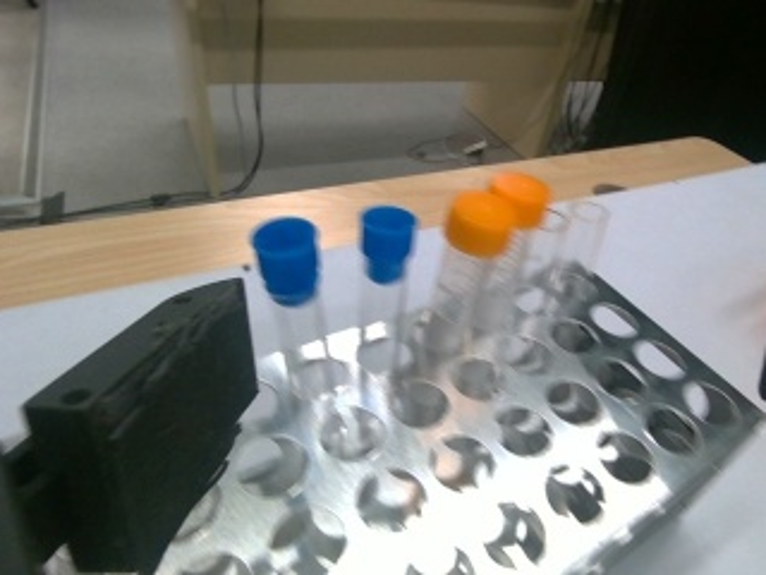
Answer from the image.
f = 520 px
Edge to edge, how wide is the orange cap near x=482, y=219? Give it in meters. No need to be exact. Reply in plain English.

The orange cap near x=482, y=219 is approximately 0.02 m in width.

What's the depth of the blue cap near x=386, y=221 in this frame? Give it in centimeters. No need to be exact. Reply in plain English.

Relative to the camera, the blue cap near x=386, y=221 sits at a depth of 15 cm.

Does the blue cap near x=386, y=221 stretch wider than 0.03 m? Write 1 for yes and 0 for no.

0

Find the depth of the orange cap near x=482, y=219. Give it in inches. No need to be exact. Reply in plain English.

The camera is separated from the orange cap near x=482, y=219 by 6 in.

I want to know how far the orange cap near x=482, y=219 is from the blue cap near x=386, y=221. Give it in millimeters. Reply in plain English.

The orange cap near x=482, y=219 and the blue cap near x=386, y=221 sit about 27 mm from each other.

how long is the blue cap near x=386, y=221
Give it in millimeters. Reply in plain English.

Taking its longest dimension, the blue cap near x=386, y=221 measures about 22 mm.

